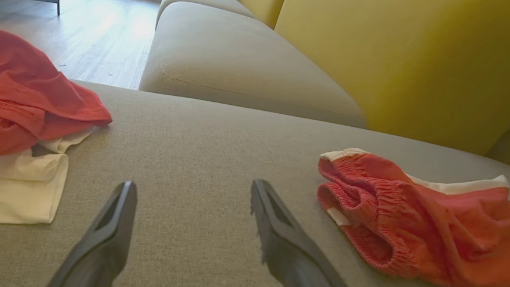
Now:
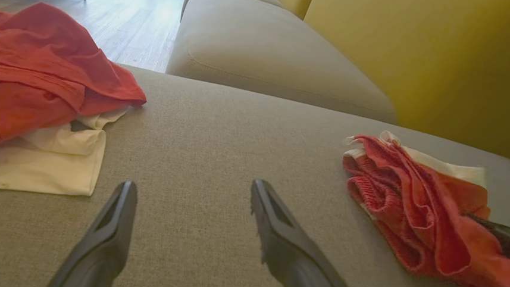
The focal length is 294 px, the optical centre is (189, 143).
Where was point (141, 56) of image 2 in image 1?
[117, 70]
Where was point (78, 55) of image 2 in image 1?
[37, 79]
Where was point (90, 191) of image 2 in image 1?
[50, 218]
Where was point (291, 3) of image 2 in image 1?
[262, 14]
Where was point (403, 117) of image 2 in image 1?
[372, 120]
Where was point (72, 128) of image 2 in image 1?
[33, 153]
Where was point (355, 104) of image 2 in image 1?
[325, 109]
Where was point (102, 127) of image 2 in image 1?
[65, 150]
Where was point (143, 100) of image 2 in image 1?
[108, 120]
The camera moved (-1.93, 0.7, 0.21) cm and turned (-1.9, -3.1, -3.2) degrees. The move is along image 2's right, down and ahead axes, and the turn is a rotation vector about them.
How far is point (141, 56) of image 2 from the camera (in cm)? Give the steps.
Match in image 1: (117, 70)
Lens distortion: small
With the camera's turn undone = (117, 70) rotated by (1.9, 3.1, 3.2) degrees = (138, 57)
Parallax in x = 138 - 141 = -3 px, too small to triangulate
Estimated depth ≈ 144.3 cm
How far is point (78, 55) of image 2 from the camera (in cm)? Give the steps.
Match in image 1: (37, 79)
Lens distortion: small
With the camera's turn undone = (37, 79) rotated by (1.9, 3.1, 3.2) degrees = (59, 63)
Parallax in x = 59 - 78 = -19 px
Pixels from centre = 59 - 189 = -130 px
Depth = (focal length * move right - pixels from centre * move ahead) / parallax = (294 * (-1.93) - (-130) * 0.21) / (-19) = (-567.42 - (-27.3)) / (-19) = -540.12 / (-19) = 28.4 cm
